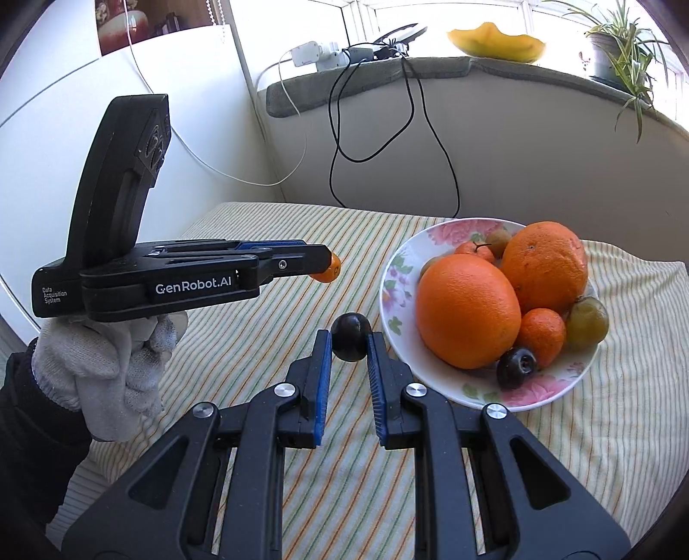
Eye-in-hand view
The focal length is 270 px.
Input: From where this photo was taken, how far away is the dark round plum @ 351,343? No need to be exact. Answer in a sentence.
Output: I'd say 12 cm.
Input: is the kumquat @ 333,270 behind the bowl @ 394,276 depth-wise
Output: No
Input: How far is the power strip @ 310,54 from me, looking through this camera? No need to be exact. Tell me briefly.
Output: Roughly 40 cm from the viewpoint.
Input: How far is the kumquat @ 333,270 away from the power strip @ 310,54? No need to be exact. Answer in a sentence.
Output: That's roughly 49 cm.
Input: How far off is pixel 403,191 from whoever took this picture? No need to be exact. Tell me briefly.
Output: Approximately 49 cm.
